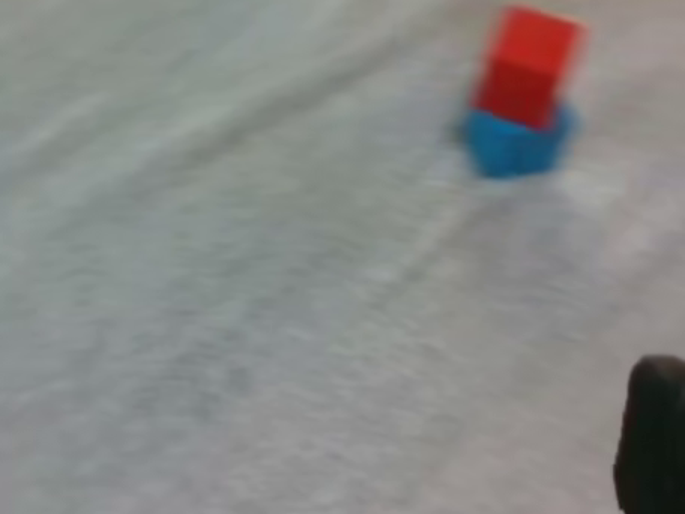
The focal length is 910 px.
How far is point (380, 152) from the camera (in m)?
0.513
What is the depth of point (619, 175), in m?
0.501
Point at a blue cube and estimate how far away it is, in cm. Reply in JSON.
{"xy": [506, 151], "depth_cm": 47.7}
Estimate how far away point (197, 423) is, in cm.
41.5
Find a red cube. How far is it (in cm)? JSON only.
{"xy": [537, 45], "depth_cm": 45.1}
